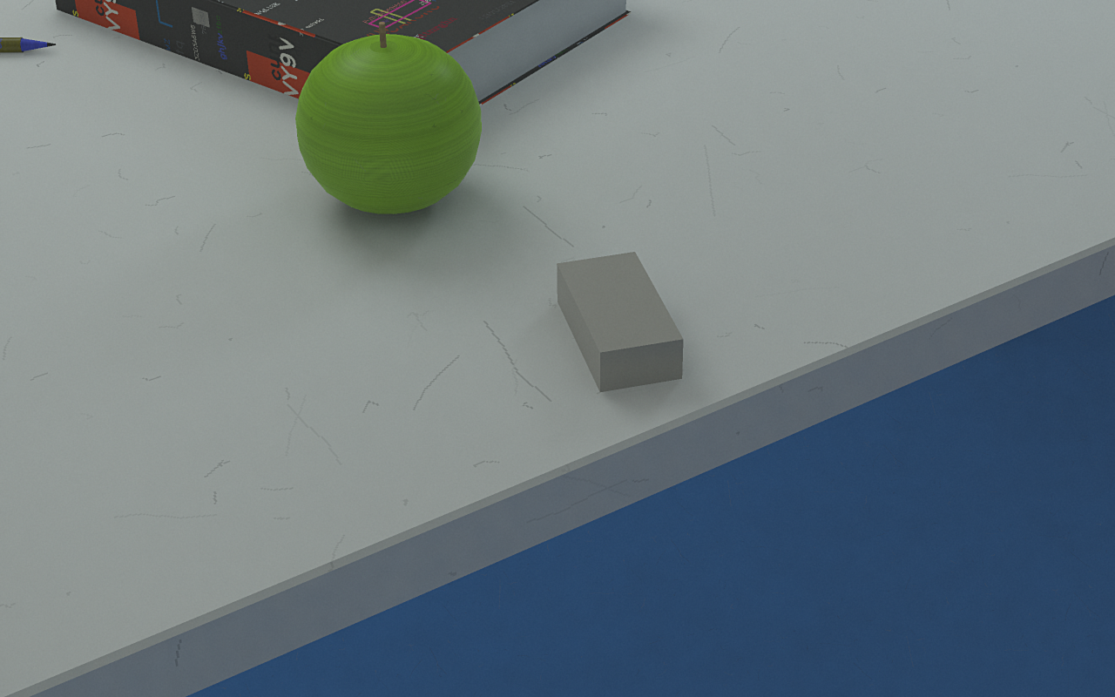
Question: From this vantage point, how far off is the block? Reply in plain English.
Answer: Relative to the camera, the block sits at a depth of 27in.

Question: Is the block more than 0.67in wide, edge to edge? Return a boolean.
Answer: true

